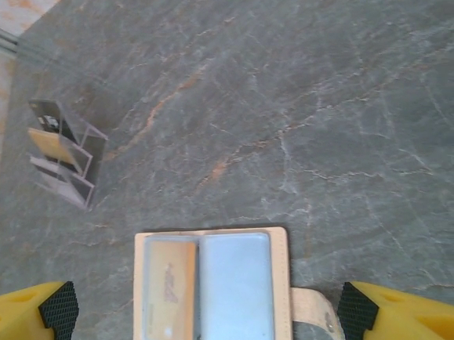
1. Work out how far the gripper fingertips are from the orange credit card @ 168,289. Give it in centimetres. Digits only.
18.5
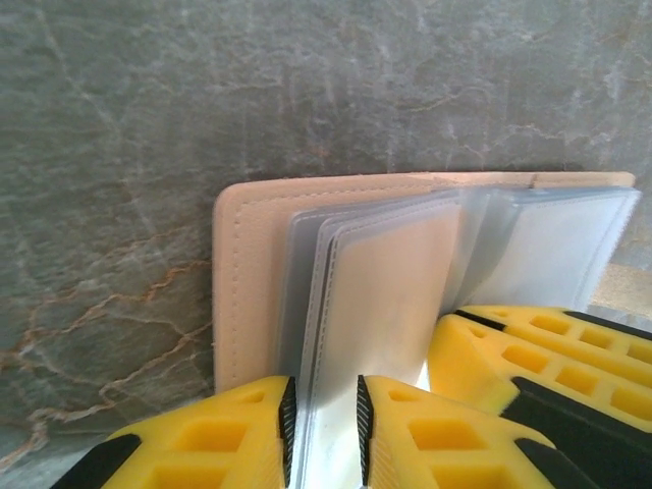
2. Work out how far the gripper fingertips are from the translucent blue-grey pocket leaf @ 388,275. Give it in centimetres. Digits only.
3.2
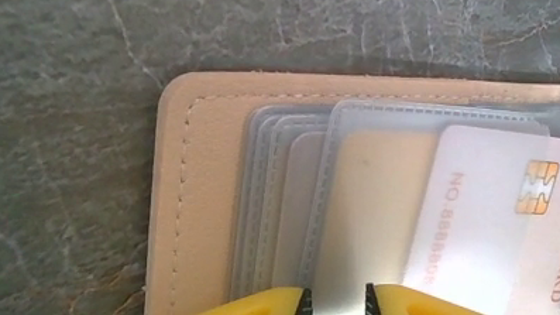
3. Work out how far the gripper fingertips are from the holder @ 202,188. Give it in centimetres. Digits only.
3.1
